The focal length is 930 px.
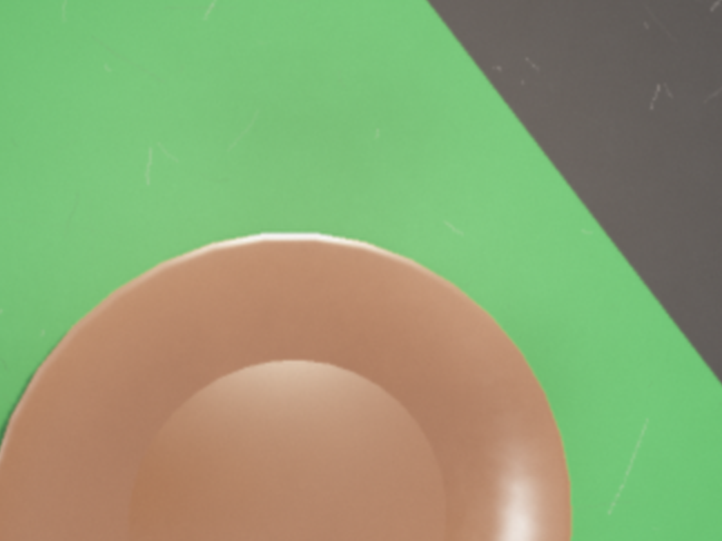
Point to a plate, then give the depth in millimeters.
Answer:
(277, 528), 321 millimeters

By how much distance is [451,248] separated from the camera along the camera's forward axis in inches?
13.71

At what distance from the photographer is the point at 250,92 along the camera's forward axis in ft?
1.106

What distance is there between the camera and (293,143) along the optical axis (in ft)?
1.112

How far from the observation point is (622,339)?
14.18 inches

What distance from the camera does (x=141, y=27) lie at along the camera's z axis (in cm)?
33.1

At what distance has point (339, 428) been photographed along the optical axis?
0.329 m

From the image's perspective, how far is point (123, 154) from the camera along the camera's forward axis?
1.069 ft

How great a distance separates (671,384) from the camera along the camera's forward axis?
36.3cm
